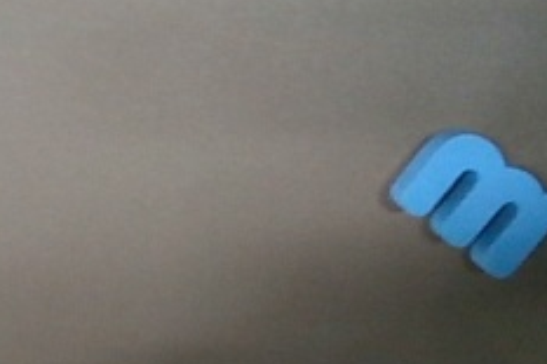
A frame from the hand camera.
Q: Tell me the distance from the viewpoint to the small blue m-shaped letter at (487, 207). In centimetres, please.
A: About 21.4 centimetres.
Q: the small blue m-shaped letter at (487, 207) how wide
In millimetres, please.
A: About 23 millimetres.
